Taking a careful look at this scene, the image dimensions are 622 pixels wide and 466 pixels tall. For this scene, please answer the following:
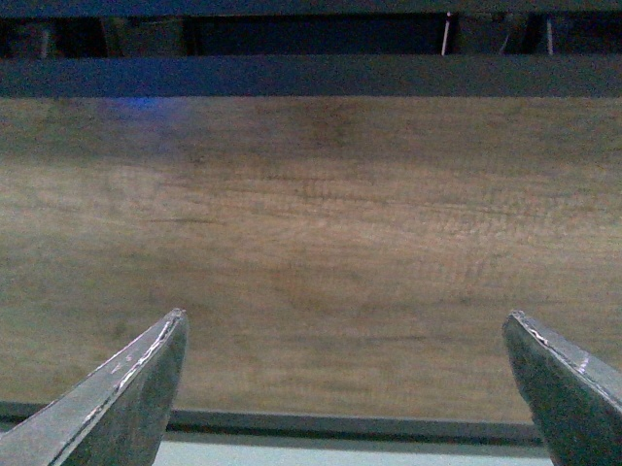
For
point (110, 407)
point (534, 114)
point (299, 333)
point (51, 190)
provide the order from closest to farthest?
point (110, 407) < point (534, 114) < point (51, 190) < point (299, 333)

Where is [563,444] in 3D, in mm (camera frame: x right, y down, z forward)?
(53, 44, 81)

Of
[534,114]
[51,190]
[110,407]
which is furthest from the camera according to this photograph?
[51,190]

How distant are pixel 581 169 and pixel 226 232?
12.17 inches

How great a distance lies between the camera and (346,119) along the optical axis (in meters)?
0.308

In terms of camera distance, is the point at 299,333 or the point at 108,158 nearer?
the point at 108,158

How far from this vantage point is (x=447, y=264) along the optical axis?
36.7 cm

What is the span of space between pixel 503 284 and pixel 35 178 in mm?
448

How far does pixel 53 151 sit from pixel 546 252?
45.0 cm

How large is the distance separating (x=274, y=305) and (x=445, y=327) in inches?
7.09

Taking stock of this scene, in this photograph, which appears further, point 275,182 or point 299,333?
point 299,333

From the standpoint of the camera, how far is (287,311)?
40.5 cm

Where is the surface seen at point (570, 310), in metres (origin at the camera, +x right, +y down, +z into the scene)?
(0.259, 0.073, 0.383)

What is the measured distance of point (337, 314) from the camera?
40.4cm

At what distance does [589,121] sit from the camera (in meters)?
0.297

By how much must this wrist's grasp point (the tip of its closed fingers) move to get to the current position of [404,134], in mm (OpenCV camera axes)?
(67, -106, 211)

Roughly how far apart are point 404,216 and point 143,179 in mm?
235

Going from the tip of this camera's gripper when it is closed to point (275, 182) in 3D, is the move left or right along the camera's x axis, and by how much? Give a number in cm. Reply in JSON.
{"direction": "left", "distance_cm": 3.9}

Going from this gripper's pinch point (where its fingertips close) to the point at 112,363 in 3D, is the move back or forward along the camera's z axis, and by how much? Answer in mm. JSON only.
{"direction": "back", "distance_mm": 24}

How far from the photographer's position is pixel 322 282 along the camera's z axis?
38.5 centimetres

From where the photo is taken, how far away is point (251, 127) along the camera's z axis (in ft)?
1.038

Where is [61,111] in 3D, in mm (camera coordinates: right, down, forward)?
(-207, -105, 318)

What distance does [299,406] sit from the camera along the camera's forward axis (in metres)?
0.476

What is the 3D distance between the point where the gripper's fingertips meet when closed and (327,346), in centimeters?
34.0

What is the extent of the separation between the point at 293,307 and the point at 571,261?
10.64 inches

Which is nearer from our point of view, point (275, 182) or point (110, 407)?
point (110, 407)

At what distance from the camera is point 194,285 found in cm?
39.4
